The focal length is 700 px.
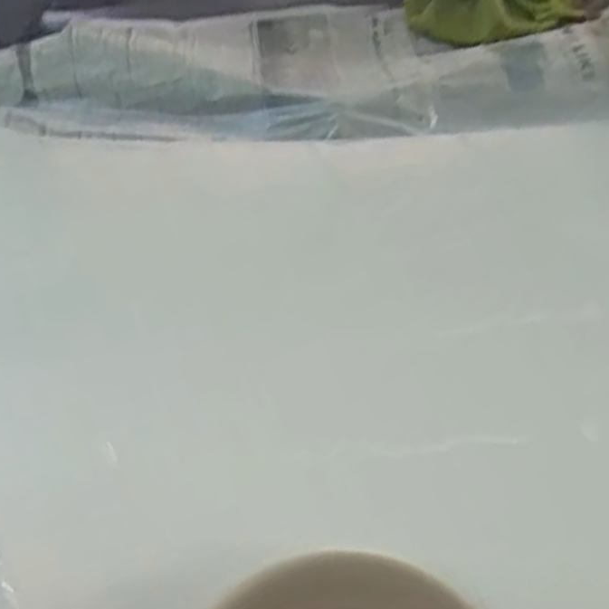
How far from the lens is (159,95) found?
79.2cm

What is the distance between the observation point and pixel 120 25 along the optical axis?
2.778ft

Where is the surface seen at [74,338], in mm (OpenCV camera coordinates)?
(-330, 49, 985)

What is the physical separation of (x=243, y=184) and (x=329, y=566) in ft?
1.740

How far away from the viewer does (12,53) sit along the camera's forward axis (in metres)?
0.863

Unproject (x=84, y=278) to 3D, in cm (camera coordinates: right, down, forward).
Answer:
(-29.3, -3.5, 91.7)

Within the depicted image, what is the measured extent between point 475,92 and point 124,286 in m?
0.496

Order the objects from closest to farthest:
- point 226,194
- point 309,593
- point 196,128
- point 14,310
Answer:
1. point 309,593
2. point 196,128
3. point 226,194
4. point 14,310

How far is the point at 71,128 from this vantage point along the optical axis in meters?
0.792

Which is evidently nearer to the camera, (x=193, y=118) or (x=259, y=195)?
(x=193, y=118)

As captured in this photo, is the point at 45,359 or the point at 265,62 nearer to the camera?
the point at 265,62

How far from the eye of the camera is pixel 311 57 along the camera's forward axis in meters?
0.804

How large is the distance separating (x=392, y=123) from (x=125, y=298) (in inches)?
16.79

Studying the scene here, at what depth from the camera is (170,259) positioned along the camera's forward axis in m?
0.917

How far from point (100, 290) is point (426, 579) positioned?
0.638 meters

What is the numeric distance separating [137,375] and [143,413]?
6.7 cm

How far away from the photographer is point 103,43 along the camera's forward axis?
0.835 metres

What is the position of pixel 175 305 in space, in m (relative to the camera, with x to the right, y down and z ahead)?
(-0.181, 0.001, 0.965)

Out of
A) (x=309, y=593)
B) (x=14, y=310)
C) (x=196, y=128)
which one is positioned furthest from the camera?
(x=14, y=310)

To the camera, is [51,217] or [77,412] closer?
[51,217]

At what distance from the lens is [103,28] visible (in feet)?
2.754

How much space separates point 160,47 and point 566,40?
45.5cm

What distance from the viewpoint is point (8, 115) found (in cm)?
84.0
